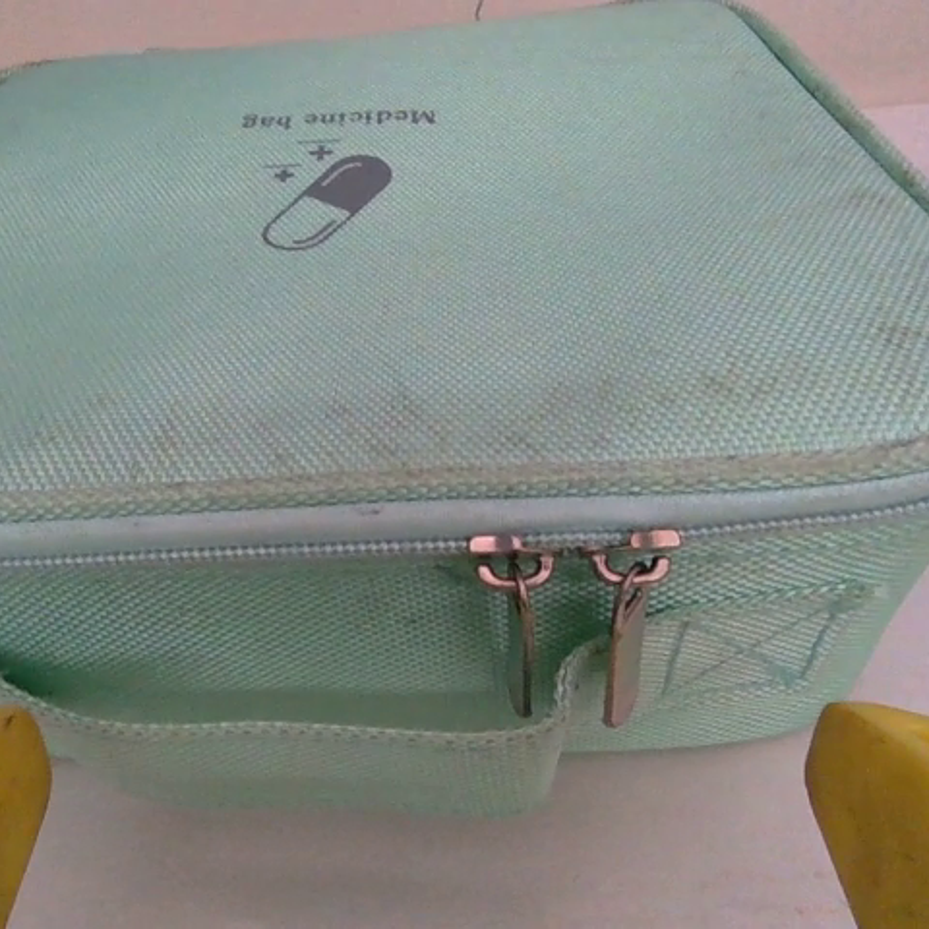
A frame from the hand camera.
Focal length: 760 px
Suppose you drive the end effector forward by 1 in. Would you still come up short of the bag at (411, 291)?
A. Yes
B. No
A
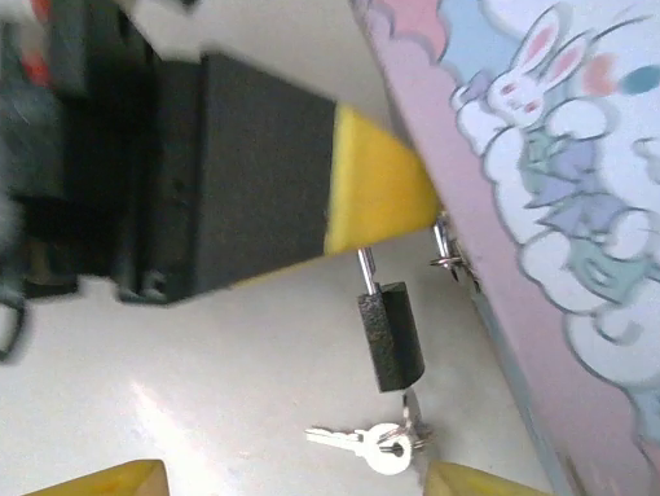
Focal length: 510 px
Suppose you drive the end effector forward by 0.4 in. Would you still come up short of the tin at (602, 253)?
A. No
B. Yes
B
